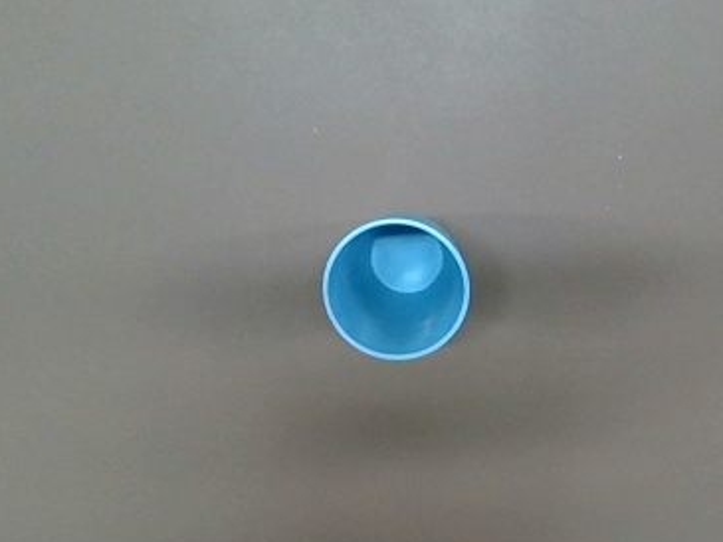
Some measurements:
- Estimate the true distance between the blue cup at (399, 291) and pixel (484, 299). Use a full sentence.
- Between the blue cup at (399, 291) and pixel (484, 299), the distance is 5.8 cm.
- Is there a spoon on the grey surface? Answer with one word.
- No
- please estimate depth for pixel (230, 50)
Use a full sentence.
- From the viewpoint of this photo, pixel (230, 50) is 50.0 cm away.
- How far are pixel (664, 143) and pixel (484, 461) from each other? Tell me briefly.
- The 3D distance between pixel (664, 143) and pixel (484, 461) comes to 25.1 cm.
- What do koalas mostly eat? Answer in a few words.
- Eucalyptus leaves
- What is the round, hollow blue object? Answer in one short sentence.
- It looks like a cup seen from above.
- So how far away from us is pixel (105, 394) in this picture? Tell me briefly.
- Pixel (105, 394) lies at roughly 56.0 cm from the camera.
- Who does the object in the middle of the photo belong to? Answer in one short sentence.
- I can't tell from the photo who owns it.
